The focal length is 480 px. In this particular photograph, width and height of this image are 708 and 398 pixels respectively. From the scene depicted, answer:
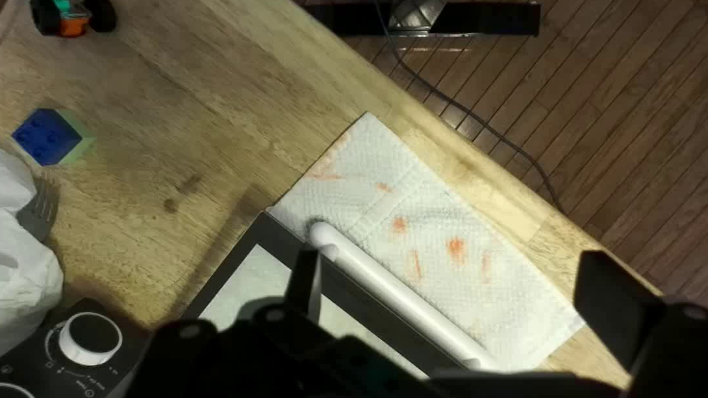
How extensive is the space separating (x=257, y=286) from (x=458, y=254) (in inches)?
6.89

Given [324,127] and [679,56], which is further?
[679,56]

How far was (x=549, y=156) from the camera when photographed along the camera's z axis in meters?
1.191

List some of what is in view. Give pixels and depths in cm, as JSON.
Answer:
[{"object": "stained paper towel", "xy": [434, 234], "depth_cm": 41.4}, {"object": "white handle", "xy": [396, 292], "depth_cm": 39.4}]

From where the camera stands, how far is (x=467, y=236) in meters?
0.414

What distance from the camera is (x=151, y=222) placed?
431mm

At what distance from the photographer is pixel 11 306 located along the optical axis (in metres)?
0.402

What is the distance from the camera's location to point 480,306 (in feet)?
1.385

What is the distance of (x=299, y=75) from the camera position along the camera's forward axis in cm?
40.5

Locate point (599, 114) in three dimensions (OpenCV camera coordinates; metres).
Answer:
(0.602, -0.207, 1.169)

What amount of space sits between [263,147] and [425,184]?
0.144 metres

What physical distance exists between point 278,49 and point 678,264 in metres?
1.248

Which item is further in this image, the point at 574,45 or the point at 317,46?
the point at 574,45

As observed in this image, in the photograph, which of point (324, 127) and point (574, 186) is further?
point (574, 186)

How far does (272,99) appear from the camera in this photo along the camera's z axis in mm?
409

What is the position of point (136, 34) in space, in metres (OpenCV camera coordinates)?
(-0.183, -0.138, 0.406)

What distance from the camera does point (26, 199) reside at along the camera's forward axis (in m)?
0.411

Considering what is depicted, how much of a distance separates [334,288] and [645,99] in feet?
3.660
